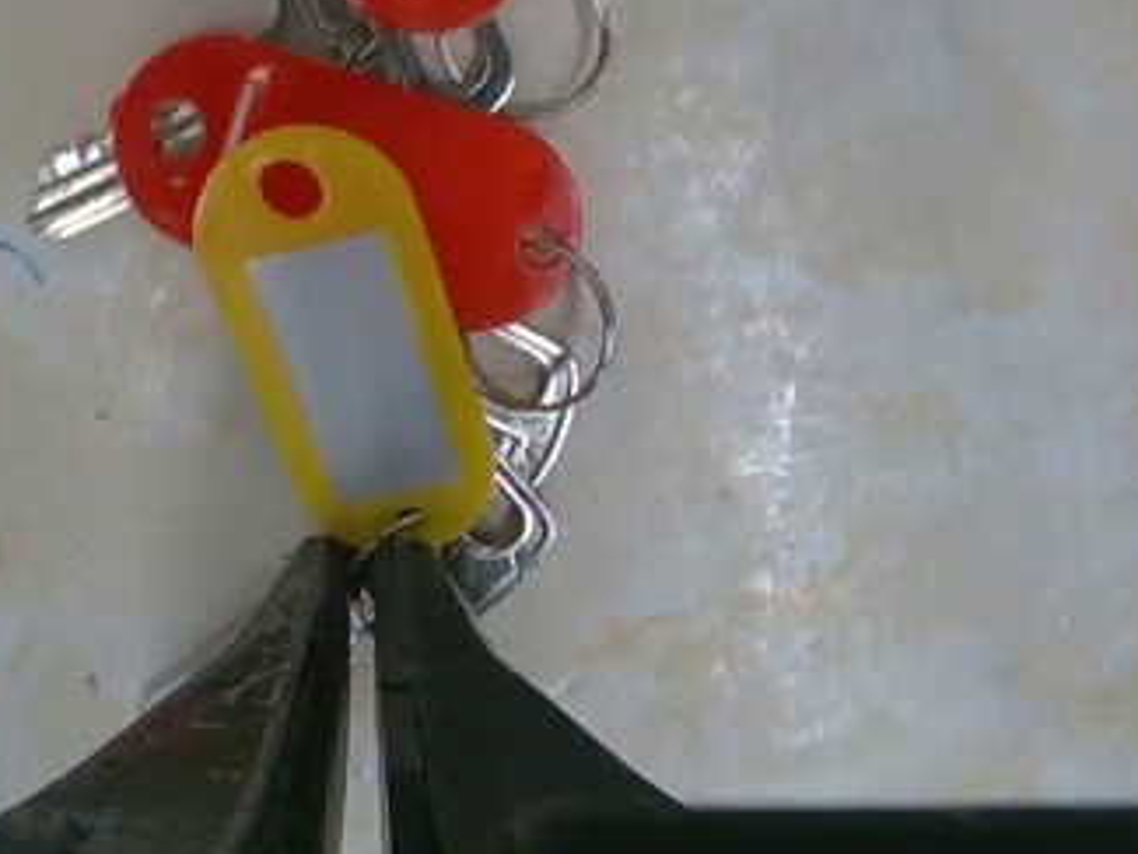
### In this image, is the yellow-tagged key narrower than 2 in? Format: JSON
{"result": true}

